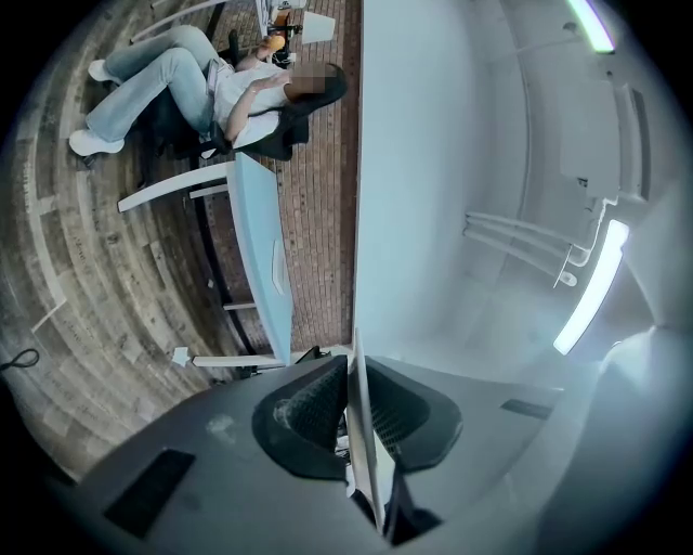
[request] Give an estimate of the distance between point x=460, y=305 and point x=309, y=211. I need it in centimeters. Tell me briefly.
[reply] Taking depth into account, point x=460, y=305 and point x=309, y=211 are 247.1cm apart.
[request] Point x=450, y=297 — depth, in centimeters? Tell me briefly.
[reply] In camera coordinates, point x=450, y=297 has a depth of 215.9cm.
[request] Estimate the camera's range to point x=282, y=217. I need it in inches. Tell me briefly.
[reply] The z-distance from the camera to point x=282, y=217 is 51.3in.
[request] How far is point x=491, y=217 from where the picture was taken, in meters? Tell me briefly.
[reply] Point x=491, y=217 sits 1.290m from the camera.
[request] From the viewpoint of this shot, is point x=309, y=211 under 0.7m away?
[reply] No
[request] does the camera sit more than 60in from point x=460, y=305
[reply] Yes
